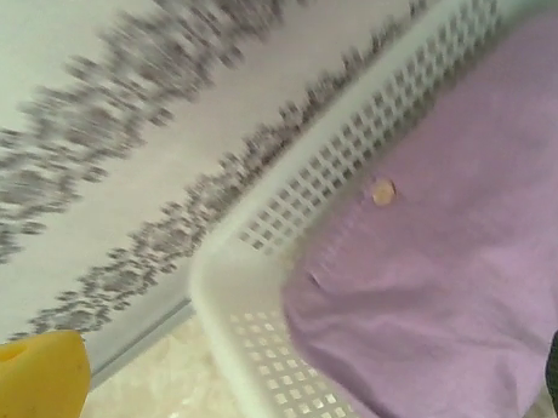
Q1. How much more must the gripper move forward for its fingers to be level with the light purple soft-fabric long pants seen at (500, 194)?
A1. It's 0.158 m.

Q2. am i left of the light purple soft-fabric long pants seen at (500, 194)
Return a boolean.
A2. True

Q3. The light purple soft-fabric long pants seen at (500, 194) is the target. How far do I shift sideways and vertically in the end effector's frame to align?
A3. It's 0.099 m right and 0.049 m down.

